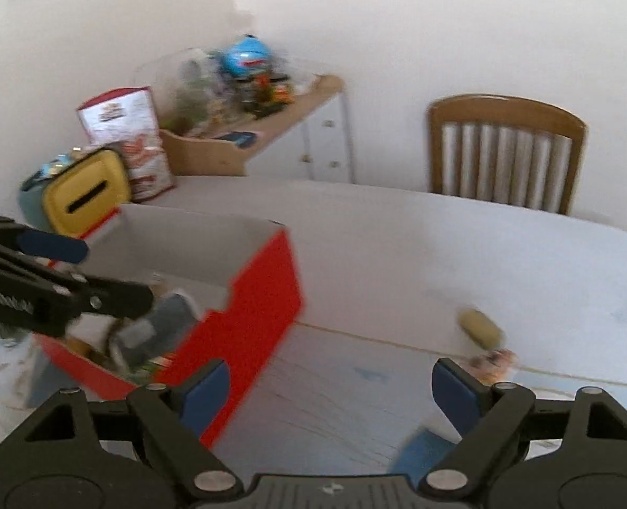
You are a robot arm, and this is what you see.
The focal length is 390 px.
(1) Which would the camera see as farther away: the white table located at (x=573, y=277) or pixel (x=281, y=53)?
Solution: pixel (x=281, y=53)
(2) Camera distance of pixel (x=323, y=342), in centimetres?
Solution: 39.5
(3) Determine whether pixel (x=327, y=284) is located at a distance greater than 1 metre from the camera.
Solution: no
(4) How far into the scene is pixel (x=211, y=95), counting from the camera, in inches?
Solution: 37.9
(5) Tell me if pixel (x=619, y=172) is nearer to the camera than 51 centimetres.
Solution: no
